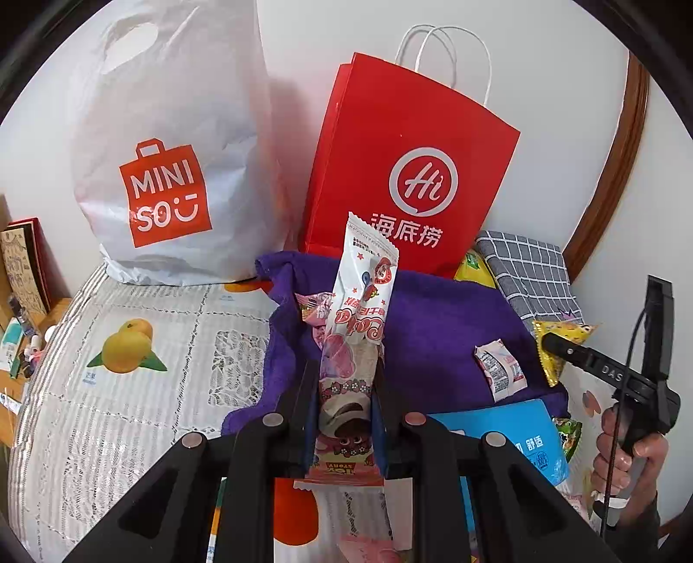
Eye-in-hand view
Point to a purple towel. (438, 316)
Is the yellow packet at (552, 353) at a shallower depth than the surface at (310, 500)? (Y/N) N.
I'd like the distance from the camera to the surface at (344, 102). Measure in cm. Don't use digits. Twenty centimetres.
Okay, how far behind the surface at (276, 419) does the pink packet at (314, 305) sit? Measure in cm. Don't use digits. Fifteen centimetres.
